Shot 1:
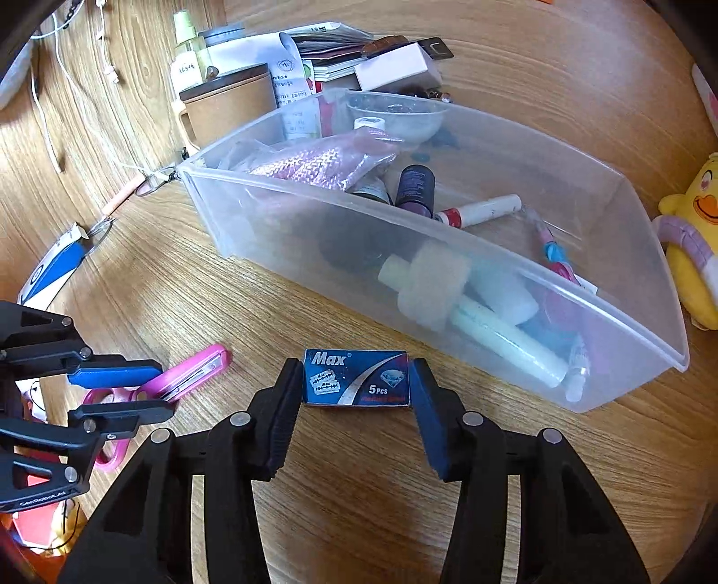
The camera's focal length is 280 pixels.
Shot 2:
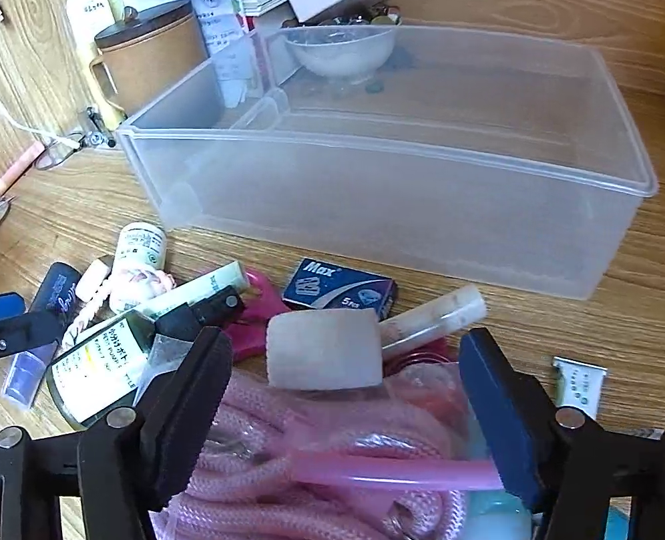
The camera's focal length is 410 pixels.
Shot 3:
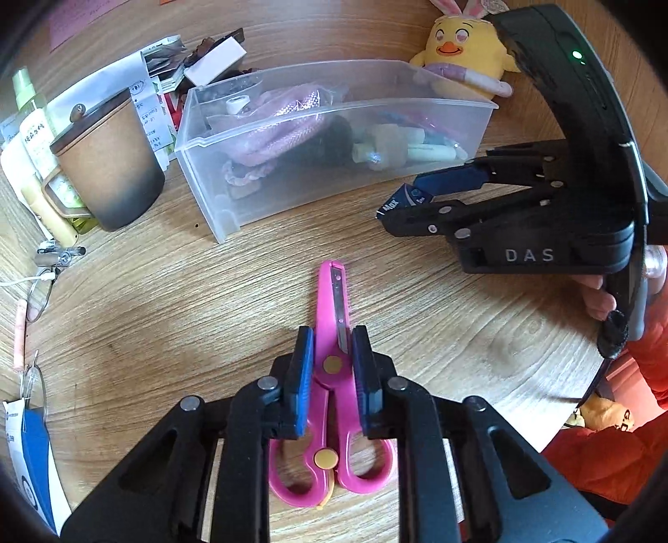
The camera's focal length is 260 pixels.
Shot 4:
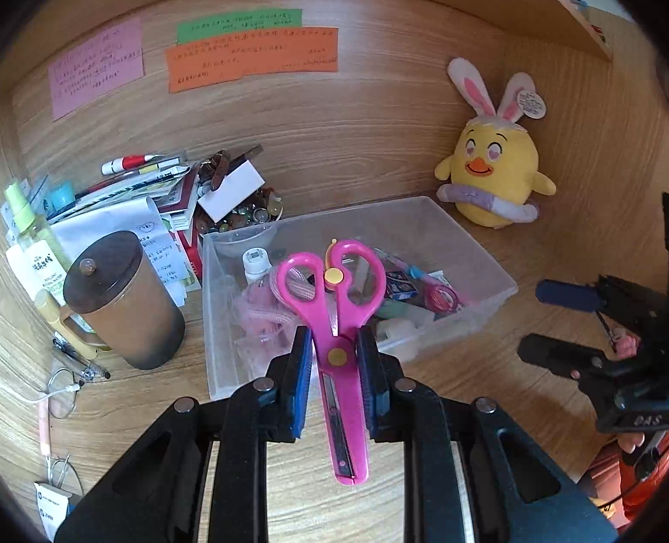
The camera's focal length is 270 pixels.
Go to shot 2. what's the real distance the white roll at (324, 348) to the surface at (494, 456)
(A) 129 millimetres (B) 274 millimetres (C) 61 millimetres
C
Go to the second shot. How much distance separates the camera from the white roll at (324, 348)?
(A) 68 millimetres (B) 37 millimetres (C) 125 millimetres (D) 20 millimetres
C
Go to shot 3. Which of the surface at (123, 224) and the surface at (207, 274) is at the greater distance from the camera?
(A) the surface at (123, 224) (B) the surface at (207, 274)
A
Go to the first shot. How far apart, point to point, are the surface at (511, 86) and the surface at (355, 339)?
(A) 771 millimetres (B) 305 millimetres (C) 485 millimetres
B
